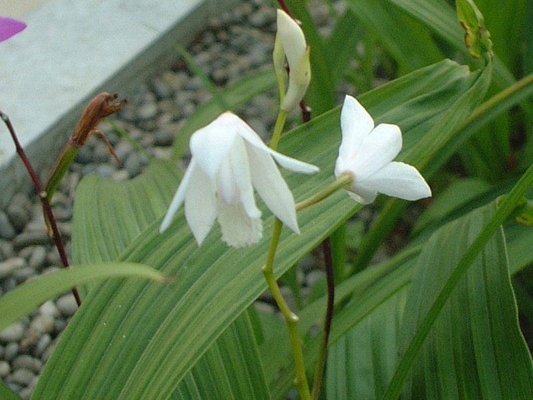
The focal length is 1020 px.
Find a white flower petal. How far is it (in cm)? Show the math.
Position in the image: (272, 188)
Opposite edges: (250, 146), (296, 233)
Apparent size = sqrt((296 - 250)^2 + (233 - 146)^2) = 98 px
Real size: about 2.7 cm
Depth = focal length * real size / apparent size = 1020 * 2.7 / 98 = 28.1 cm
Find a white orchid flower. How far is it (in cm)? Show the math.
Position in the image: (233, 183)
Opposite edges: (200, 244), (257, 135)
Apparent size = sqrt((257 - 200)^2 + (244 - 135)^2) = 123 px
Real size: about 3.4 cm
Depth = focal length * real size / apparent size = 1020 * 3.4 / 123 = 28.2 cm
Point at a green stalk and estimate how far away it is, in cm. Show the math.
Position in the image: (60, 169)
Opposite edges: (46, 197), (72, 144)
Apparent size = sqrt((72 - 46)^2 + (197 - 144)^2) = 59 px
Real size: about 2.1 cm
Depth = focal length * real size / apparent size = 1020 * 2.1 / 59 = 36.3 cm
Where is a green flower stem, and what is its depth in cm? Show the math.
Position in the image: (326, 191)
Opposite edges: (296, 210), (352, 176)
Apparent size = sqrt((352 - 296)^2 + (210 - 176)^2) = 66 px
Real size: about 1.9 cm
Depth = focal length * real size / apparent size = 1020 * 1.9 / 66 = 29.4 cm
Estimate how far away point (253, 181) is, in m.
0.284
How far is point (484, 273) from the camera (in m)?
0.399
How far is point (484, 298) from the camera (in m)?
0.396
